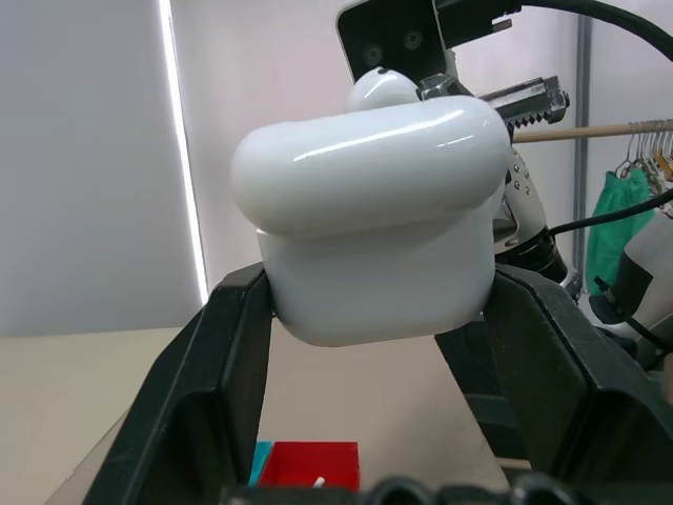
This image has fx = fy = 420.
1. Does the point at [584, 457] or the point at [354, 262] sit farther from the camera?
Looks like the point at [354, 262].
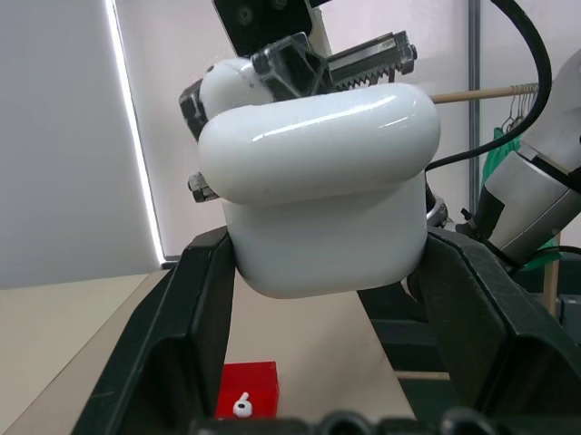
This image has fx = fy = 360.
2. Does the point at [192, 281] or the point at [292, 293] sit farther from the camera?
Looks like the point at [292, 293].
